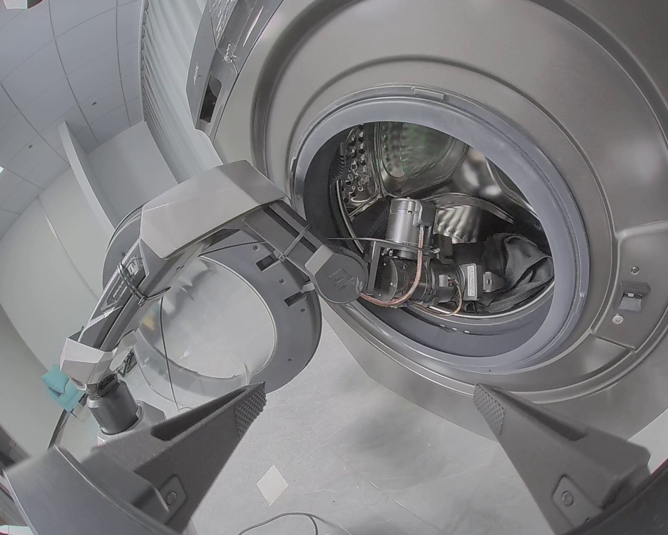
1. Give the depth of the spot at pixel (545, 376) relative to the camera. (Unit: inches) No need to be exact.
That's 6 inches.
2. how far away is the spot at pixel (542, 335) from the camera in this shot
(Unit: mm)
134 millimeters, roughly.
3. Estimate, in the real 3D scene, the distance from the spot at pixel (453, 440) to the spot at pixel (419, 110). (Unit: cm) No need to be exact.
Approximately 60 centimeters.
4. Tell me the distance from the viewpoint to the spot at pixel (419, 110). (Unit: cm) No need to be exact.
Roughly 11 centimeters from the viewpoint.
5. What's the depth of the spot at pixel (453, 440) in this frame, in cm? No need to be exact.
39 centimeters, roughly.
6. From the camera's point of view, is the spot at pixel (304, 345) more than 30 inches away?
no
